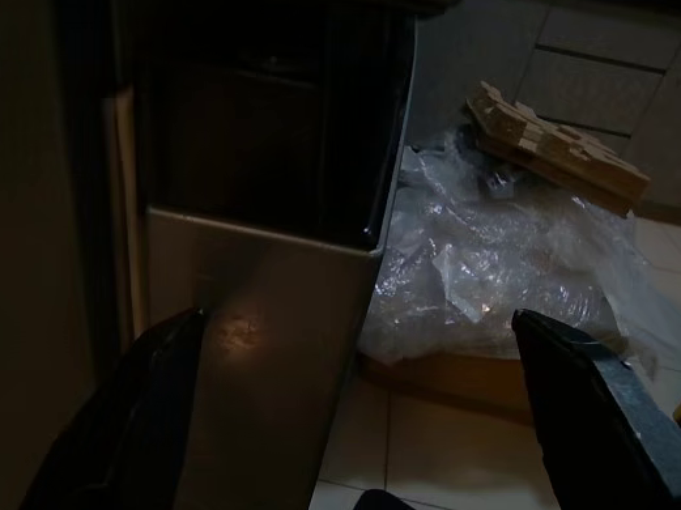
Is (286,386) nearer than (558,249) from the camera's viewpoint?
Yes

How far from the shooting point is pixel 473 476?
1.061m

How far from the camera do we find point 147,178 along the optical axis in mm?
111

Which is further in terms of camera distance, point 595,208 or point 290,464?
point 595,208

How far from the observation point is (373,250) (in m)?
0.108

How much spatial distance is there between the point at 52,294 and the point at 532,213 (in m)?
0.964

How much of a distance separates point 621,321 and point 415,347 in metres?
0.377

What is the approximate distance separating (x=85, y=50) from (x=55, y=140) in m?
0.017

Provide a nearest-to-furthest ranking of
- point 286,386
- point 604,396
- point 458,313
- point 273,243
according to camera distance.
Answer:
1. point 604,396
2. point 273,243
3. point 286,386
4. point 458,313

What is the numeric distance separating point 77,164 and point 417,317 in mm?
823

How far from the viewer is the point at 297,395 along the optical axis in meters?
0.132

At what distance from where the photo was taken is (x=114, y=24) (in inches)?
3.57

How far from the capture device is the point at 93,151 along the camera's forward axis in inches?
3.85

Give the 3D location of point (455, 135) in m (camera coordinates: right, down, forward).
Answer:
(0.231, -0.240, 1.069)

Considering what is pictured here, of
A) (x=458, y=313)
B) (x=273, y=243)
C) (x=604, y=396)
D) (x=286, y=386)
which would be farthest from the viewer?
(x=458, y=313)

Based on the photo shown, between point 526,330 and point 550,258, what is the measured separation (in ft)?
3.070

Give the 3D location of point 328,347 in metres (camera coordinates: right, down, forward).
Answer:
(-0.003, 0.022, 0.125)

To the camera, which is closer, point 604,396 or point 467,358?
point 604,396

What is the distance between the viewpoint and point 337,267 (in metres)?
0.109

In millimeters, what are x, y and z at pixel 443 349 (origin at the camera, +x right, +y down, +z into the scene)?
(186, 170, 949)

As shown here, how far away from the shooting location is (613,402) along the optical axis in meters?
0.078

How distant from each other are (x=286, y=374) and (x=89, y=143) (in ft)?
0.223

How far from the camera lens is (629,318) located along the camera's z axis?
0.961 meters
